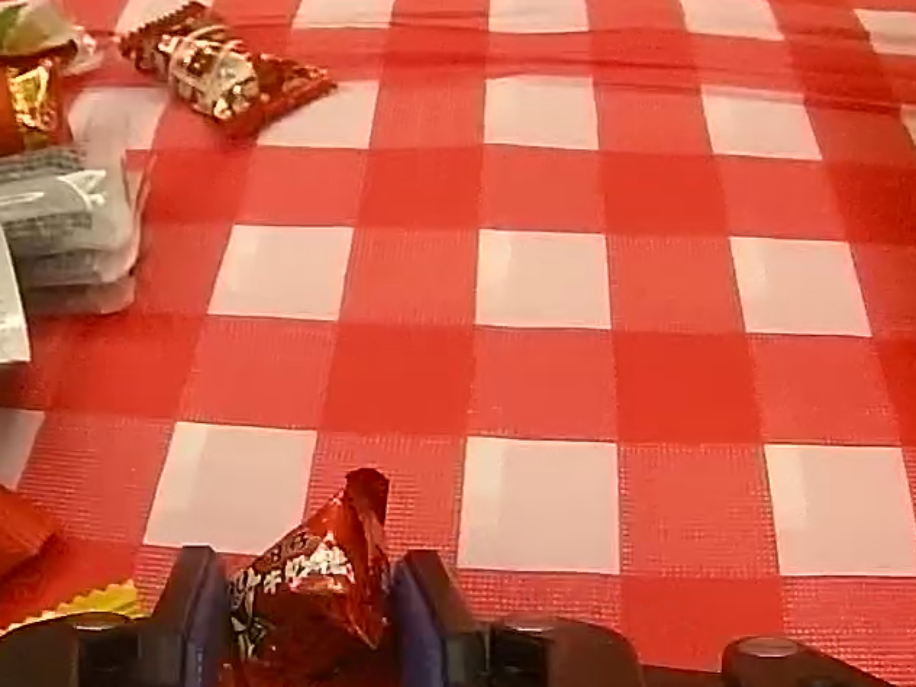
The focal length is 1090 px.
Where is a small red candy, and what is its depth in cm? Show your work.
Pixel: (307, 597)
Edges: (263, 552), (358, 661)
Apparent size = √((358 − 263)² + (661 − 552)²) = 145 px
Physical size ≈ 2.1 cm
Distance from the camera = focal length × physical size ÷ apparent size = 1090 × 2.1 ÷ 145 = 15.8 cm
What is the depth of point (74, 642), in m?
0.09
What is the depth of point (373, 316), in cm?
21.7
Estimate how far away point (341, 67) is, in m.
0.28
